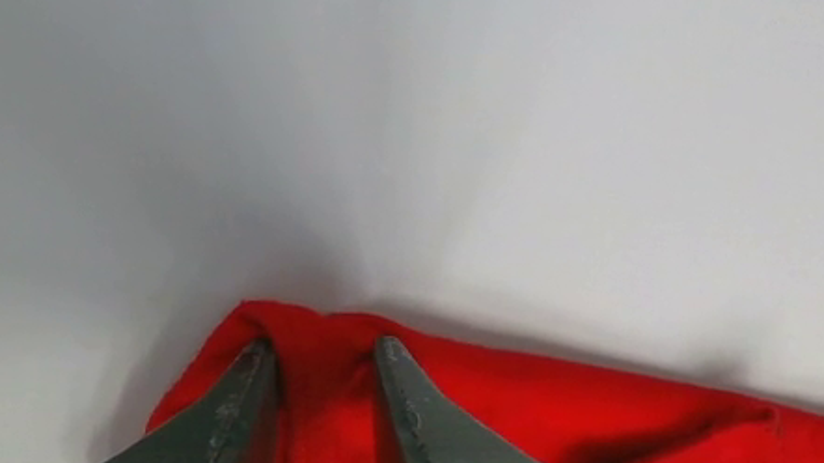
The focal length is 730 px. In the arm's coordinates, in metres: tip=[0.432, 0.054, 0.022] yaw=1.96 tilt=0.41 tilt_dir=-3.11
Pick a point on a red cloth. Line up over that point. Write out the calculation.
Red cloth: pixel (595, 422)
Spot straight below the gripper: (312, 344)
Gap right in the image ≈ 0.067 m
Gap up in the image ≈ -0.031 m
Image right, in the arm's axes = (cos(yaw), sin(yaw)) = (cos(1.96), sin(1.96)) = (-0.379, 0.925)
Image up, in the arm's axes = (-sin(yaw), cos(yaw)) = (-0.925, -0.379)
Move = gap right · image right + gap up · image up = 0.067 · (-0.379, 0.925) + (-0.031) · (-0.925, -0.379) = (0.003, 0.074) m
Target = tip + move = (0.432, 0.054) + (0.003, 0.074) = (0.435, 0.128) m
Length of the move = √(0.003² + 0.074²) = 0.074 m
Lined up before the move (within 0.02 m)? 0.074 ≥ 0.02, so no
